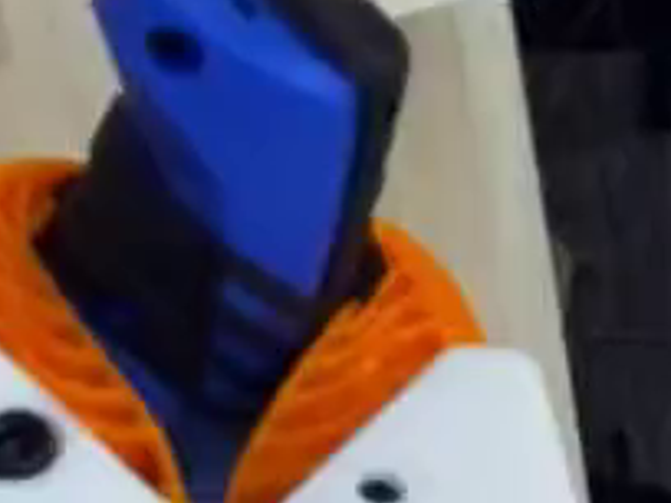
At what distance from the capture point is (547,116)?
2.410m

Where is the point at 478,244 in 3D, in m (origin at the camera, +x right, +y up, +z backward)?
(0.051, 0.003, -0.451)

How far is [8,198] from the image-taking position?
0.576 ft

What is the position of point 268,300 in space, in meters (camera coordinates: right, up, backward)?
(-0.010, -0.007, -0.171)

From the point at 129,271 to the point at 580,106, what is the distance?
2434 millimetres

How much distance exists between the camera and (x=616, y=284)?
2.705m

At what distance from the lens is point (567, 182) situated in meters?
2.493

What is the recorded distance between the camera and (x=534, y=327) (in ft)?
1.604

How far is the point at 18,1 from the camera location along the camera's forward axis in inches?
10.68

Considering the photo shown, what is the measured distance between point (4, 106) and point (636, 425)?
2674 millimetres

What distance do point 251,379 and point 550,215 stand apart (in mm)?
2314

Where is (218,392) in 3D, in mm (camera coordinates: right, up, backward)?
(-17, -20, -175)

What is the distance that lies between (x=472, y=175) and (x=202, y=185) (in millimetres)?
289

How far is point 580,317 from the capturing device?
257.7cm

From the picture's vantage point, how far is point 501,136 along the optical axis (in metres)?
0.460

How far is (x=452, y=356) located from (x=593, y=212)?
8.147 ft

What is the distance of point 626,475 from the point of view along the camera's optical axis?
2770 millimetres

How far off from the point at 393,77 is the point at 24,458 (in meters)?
0.070
